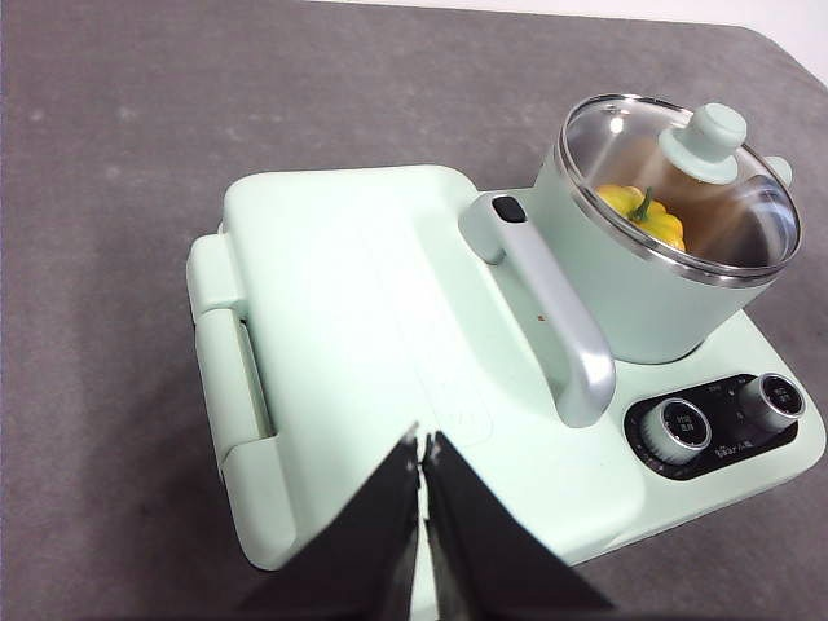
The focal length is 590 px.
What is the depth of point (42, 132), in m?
0.445
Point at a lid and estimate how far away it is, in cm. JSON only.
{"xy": [628, 148], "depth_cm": 39.1}
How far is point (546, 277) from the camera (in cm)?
30.5
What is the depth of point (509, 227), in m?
0.323
